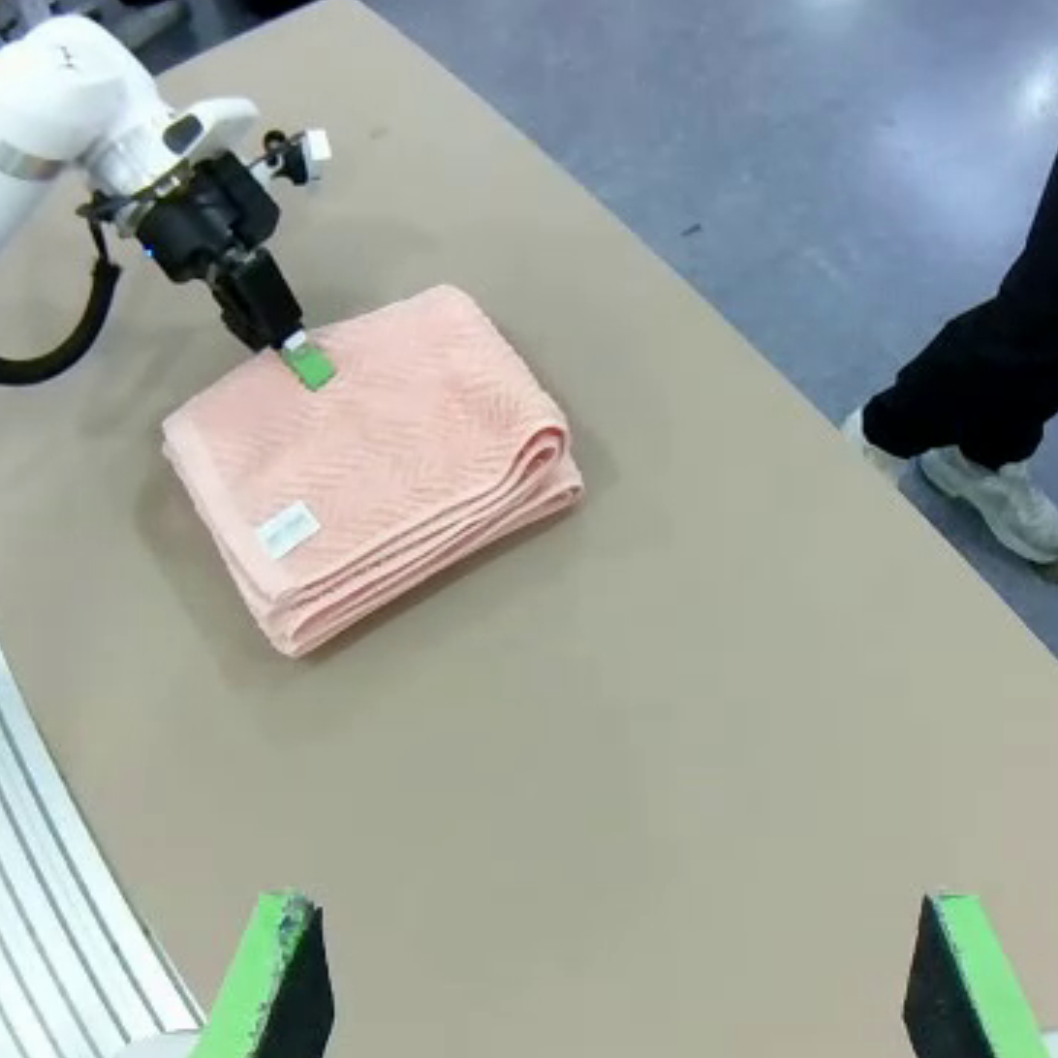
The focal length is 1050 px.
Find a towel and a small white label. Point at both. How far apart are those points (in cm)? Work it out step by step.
Towel: pixel (347, 489), depth: about 67.9 cm
Small white label: pixel (289, 524), depth: about 66.7 cm
Difference in the image plane: about 4.4 cm
Depth difference = 67.9 - 66.7 = 1.2 cm
Total distance = sqrt(difference in the image plane^2 + depth difference^2) = sqrt(4.4^2 + 1.2^2) = 4.6 cm
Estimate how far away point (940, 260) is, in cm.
196.3
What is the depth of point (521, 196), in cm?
85.4
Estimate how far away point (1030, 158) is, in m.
2.098
